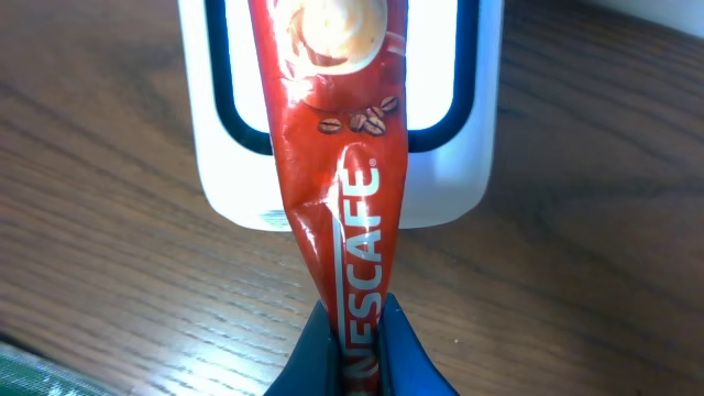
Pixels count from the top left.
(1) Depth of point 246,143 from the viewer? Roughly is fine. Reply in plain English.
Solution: The camera sees point 246,143 at a depth of 0.11 meters.
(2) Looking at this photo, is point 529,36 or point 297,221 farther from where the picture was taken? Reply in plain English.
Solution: In terms of distance to the camera, between point 529,36 and point 297,221 the larger belongs to point 529,36.
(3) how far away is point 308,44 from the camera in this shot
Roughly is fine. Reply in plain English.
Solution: Along the camera's viewing axis, point 308,44 is 0.06 meters out.
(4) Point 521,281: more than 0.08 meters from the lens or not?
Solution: yes
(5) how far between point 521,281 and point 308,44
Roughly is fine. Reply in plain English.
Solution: Taking depth into account, point 521,281 and point 308,44 are 0.15 meters apart.
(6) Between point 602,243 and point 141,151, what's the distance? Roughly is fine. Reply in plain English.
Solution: A string stretched from point 602,243 to point 141,151 would measure 0.22 meters.
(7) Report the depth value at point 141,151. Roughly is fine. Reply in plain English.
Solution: The scene depth at point 141,151 is 0.17 meters.
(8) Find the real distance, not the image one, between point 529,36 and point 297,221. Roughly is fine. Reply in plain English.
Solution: Point 297,221 lies at a distance from point 529,36 of about 0.17 meters.
